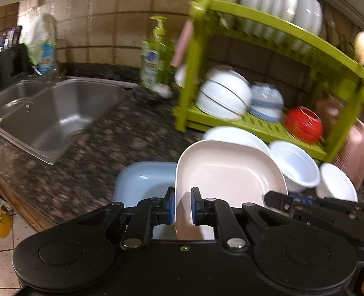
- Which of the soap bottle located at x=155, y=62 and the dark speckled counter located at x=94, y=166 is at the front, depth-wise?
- Pretty sure it's the dark speckled counter.
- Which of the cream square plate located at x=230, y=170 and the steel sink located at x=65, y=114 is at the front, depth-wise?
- Pretty sure it's the cream square plate.
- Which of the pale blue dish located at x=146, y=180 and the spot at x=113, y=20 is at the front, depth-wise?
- Pretty sure it's the pale blue dish located at x=146, y=180.
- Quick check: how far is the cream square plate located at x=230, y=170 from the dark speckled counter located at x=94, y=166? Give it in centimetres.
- ~24.1 cm
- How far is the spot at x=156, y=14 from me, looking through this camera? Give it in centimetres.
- Roughly 49.7 cm from the viewpoint.
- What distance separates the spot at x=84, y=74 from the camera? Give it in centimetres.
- Estimated at 67.6 cm.
